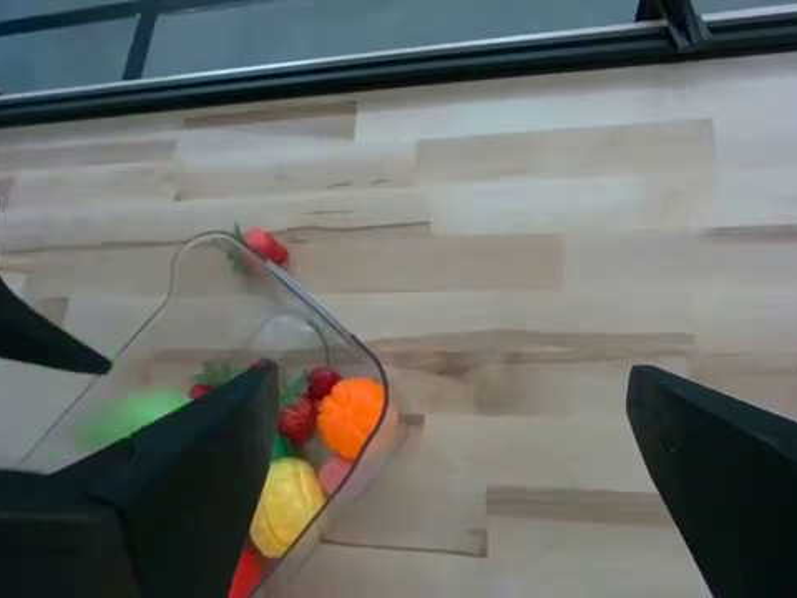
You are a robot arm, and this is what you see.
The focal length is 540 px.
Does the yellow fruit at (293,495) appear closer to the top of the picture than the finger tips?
no

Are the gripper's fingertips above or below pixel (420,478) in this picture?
above

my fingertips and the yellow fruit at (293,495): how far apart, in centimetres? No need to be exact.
26

